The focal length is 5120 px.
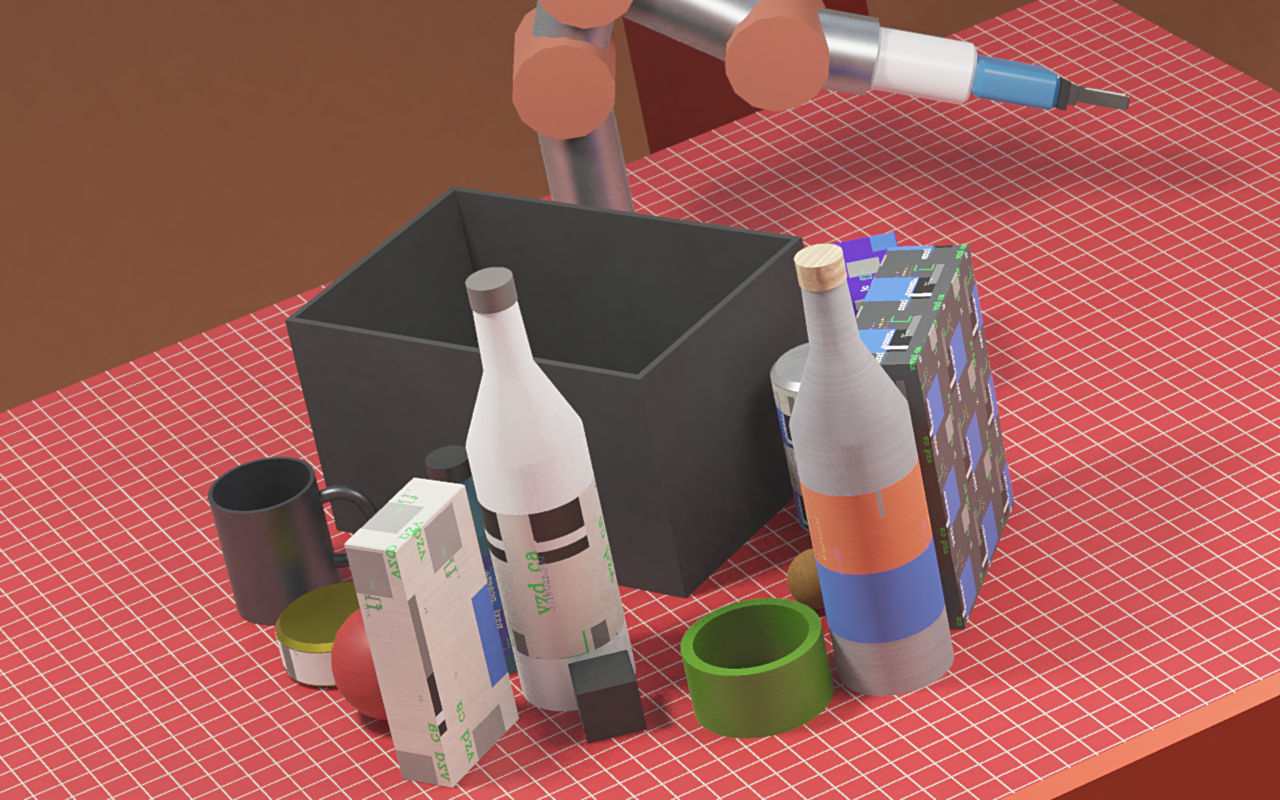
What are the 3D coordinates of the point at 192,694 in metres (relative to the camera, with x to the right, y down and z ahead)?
(-0.300, 0.198, 3.436)

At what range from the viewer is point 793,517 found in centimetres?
349.4

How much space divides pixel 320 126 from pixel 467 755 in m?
2.73

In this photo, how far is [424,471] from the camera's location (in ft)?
11.52

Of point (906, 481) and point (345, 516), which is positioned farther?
point (345, 516)

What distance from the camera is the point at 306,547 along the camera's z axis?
136.84 inches

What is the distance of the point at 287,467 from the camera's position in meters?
3.51

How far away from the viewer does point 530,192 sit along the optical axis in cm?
569.6

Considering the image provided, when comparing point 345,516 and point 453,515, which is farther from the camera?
point 345,516

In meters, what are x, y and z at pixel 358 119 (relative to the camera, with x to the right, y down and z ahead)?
(-0.327, -0.326, 5.948)

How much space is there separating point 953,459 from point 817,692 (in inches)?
7.03

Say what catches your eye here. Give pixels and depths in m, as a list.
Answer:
- box (432, 631): 3.234 m

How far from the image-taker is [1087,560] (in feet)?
11.07

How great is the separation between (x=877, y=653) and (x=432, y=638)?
11.17 inches

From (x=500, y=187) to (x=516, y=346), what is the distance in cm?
250.1

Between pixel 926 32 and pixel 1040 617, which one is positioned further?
pixel 926 32

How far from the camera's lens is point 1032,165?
153.17 inches

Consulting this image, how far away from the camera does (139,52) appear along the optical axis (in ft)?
20.45
